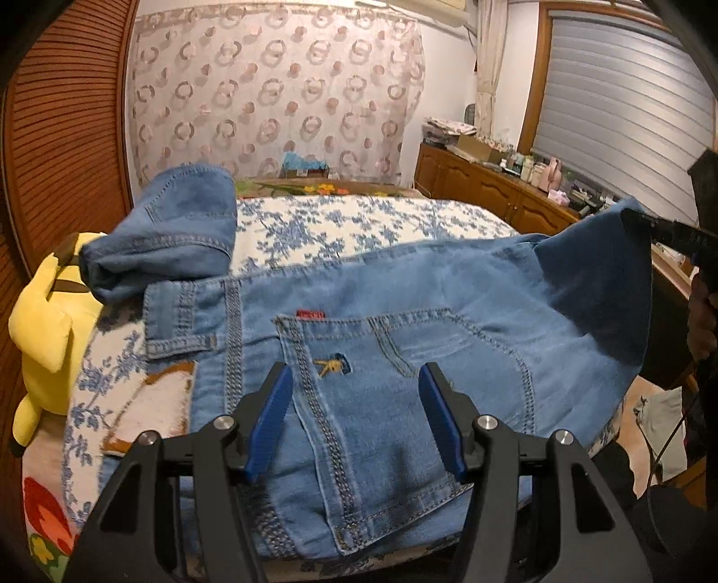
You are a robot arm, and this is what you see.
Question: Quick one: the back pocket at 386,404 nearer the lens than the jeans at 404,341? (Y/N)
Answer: Y

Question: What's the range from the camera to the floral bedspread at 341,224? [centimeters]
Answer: Close to 38.5 centimeters.

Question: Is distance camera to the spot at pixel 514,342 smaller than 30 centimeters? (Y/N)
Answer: Y

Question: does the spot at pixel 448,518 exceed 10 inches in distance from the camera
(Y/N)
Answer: N

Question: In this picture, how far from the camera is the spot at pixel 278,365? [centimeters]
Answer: The camera is 10.9 centimeters from the spot at pixel 278,365.

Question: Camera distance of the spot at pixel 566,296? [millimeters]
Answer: Close to 251 millimeters.

